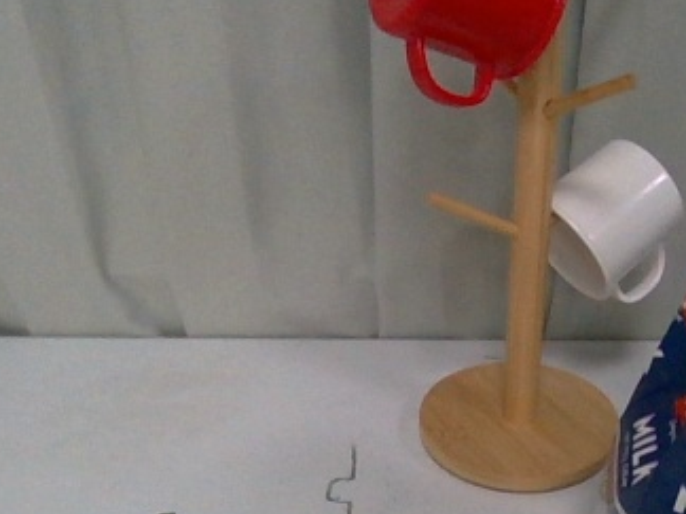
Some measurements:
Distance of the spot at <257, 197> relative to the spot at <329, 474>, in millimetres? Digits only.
189
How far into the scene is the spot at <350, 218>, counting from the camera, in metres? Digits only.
0.578
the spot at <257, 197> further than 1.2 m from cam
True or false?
false
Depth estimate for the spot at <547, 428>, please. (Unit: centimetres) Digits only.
50.6
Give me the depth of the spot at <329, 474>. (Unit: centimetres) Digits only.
50.4
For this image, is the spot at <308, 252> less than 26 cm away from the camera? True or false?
false
